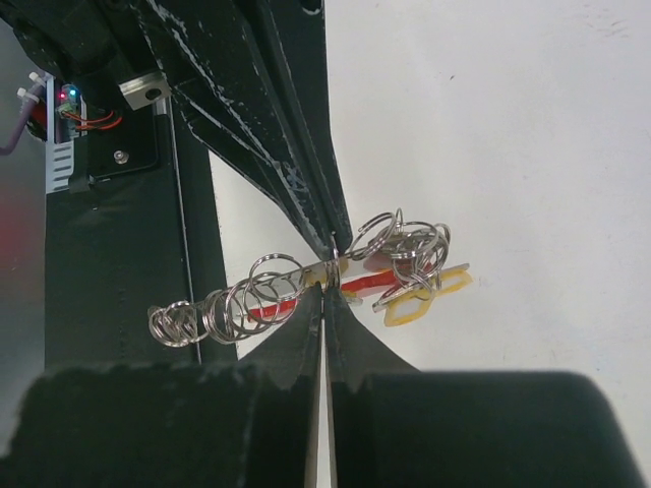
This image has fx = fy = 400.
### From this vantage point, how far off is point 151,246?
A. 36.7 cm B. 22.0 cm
A

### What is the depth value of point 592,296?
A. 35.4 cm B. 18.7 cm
A

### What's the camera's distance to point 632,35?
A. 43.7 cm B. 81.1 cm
A

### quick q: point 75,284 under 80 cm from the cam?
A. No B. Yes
B

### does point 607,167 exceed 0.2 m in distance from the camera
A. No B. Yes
B

